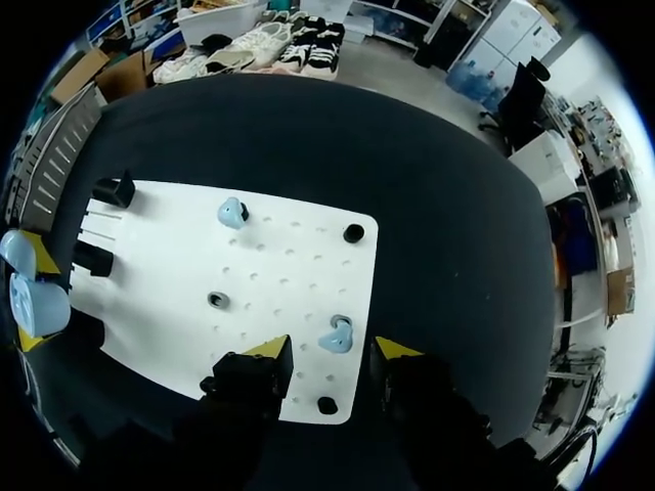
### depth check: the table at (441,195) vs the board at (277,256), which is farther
The table

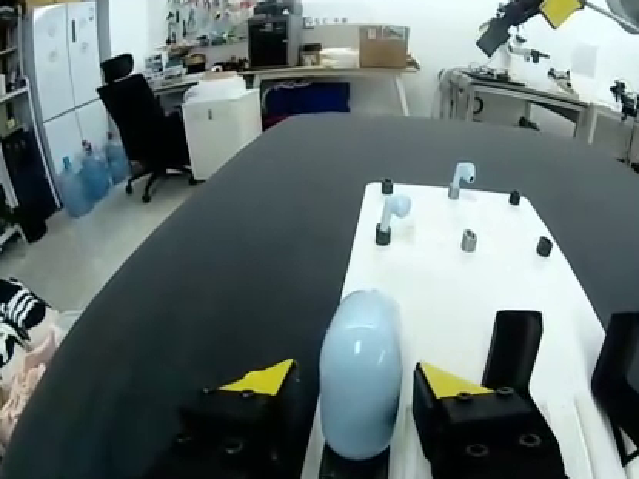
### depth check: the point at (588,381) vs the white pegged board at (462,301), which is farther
The white pegged board at (462,301)

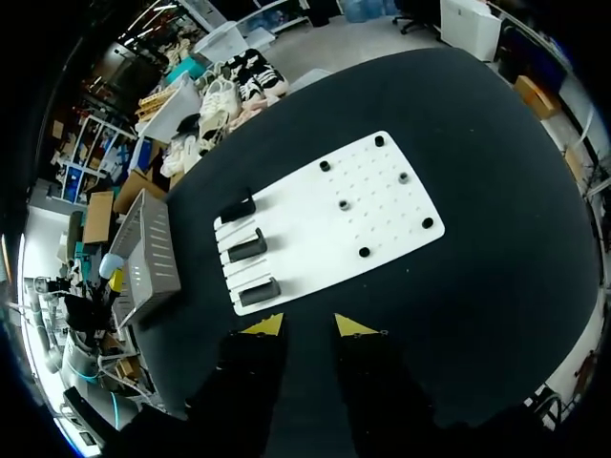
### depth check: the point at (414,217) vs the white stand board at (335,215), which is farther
The white stand board at (335,215)

